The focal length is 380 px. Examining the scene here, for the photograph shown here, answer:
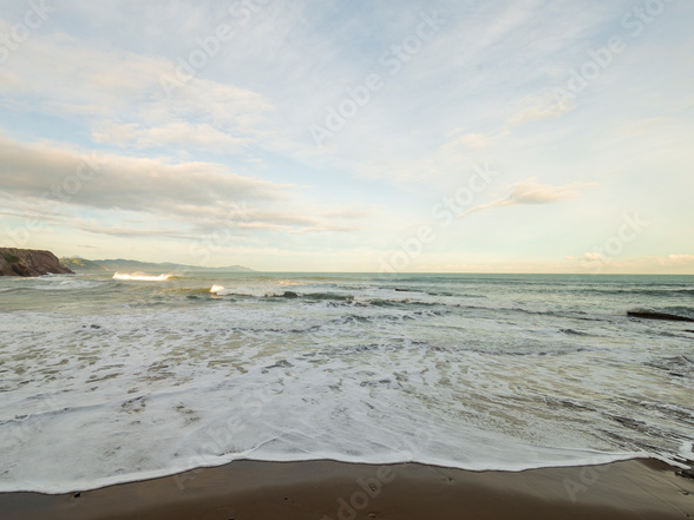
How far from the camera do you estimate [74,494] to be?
3.54 m

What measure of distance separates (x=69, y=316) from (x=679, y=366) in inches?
820

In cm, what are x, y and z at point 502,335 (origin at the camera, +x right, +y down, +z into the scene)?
(554, 299, 1536)

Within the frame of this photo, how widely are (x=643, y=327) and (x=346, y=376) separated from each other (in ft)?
55.4

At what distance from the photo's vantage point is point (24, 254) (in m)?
54.2

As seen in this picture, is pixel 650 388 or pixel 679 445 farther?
pixel 650 388

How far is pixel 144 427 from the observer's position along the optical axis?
205 inches

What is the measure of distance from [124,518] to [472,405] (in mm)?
5781

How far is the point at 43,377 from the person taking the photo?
6816mm

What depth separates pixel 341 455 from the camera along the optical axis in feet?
16.1

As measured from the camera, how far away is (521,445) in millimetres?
5653

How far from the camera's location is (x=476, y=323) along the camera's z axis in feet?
60.6

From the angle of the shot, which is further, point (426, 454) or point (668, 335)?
point (668, 335)

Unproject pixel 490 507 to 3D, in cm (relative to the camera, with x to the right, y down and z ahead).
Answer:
(138, 256, 408)

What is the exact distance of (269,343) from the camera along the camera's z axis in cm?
1174

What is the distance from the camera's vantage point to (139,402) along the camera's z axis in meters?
6.08

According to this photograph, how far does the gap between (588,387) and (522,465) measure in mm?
4683

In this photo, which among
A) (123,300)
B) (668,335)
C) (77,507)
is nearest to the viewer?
(77,507)

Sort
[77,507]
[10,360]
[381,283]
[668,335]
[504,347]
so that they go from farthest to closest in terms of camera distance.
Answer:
[381,283], [668,335], [504,347], [10,360], [77,507]

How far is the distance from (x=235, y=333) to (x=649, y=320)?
69.1 feet

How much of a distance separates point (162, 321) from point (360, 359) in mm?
9269

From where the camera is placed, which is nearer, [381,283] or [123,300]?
[123,300]

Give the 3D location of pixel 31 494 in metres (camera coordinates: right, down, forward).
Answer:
(-3.33, 2.48, 3.47)
